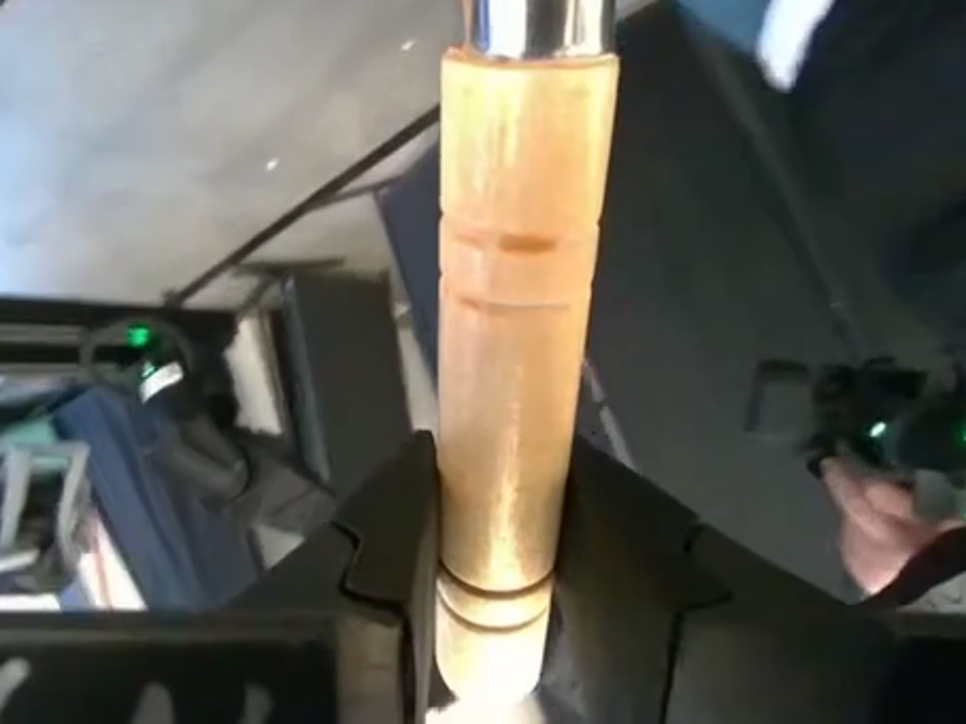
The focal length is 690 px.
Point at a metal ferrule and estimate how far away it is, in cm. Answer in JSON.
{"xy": [541, 18], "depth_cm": 6.3}
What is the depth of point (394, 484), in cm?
8.2
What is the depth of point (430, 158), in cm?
214.6
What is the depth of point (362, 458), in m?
2.564
